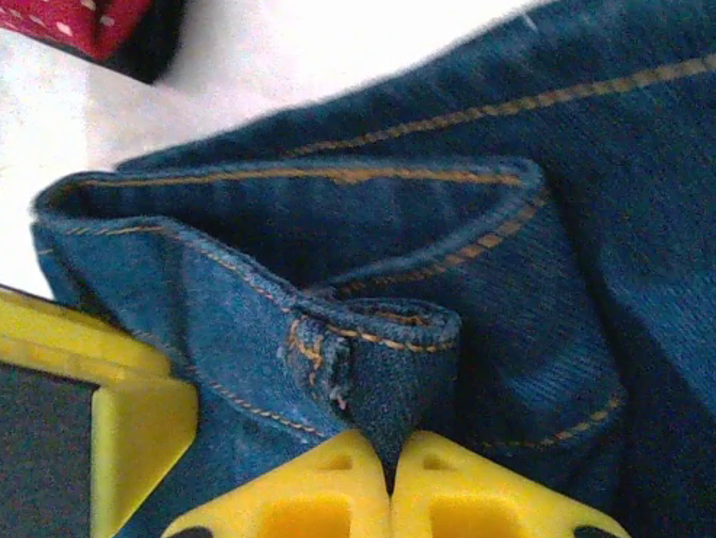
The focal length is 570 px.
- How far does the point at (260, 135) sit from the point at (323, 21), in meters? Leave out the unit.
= 0.038
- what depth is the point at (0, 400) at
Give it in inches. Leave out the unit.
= 4.4
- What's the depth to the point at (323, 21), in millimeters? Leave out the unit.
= 156
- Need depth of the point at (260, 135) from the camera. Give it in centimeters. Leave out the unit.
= 15.0
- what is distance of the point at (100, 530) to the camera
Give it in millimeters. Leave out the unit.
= 126
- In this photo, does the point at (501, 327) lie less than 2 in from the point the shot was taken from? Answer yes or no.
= no
